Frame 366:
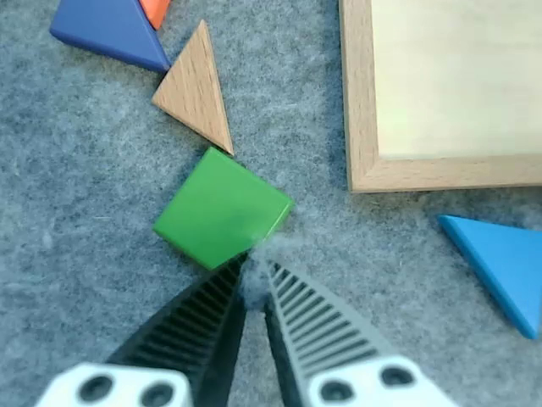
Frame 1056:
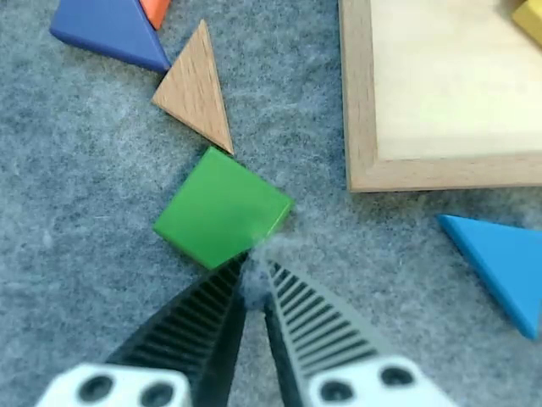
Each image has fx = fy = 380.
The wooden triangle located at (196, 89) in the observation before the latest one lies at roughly 13.4cm from the camera.
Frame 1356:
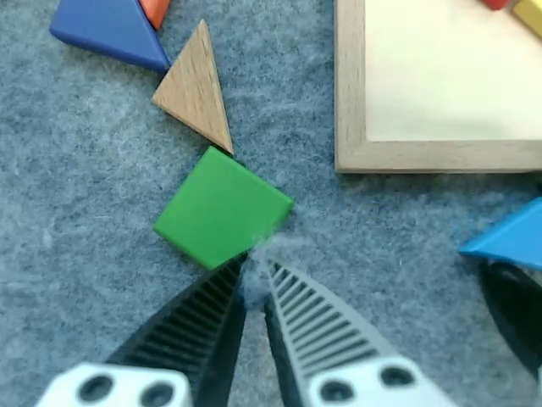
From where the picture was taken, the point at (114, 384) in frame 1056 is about 7.3cm away.
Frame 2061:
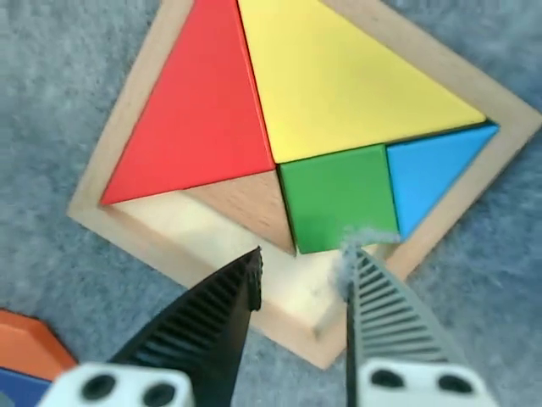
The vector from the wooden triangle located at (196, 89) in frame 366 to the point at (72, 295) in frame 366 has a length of 8.7cm.
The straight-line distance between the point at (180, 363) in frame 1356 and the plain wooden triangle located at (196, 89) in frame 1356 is 9.1cm.
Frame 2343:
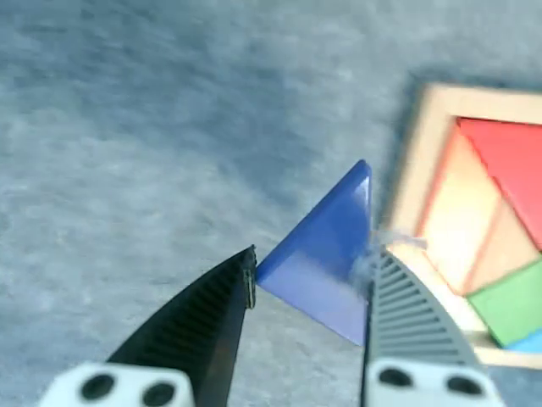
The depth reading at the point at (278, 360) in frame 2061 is 17.0cm.
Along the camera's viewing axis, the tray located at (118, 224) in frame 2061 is 14.9cm out.
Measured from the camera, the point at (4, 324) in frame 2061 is 17.1cm away.
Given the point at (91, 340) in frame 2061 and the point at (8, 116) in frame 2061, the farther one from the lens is the point at (91, 340) in frame 2061.
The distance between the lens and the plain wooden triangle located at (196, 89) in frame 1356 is 13.4cm.
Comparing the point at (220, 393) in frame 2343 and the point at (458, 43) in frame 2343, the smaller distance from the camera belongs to the point at (220, 393) in frame 2343.
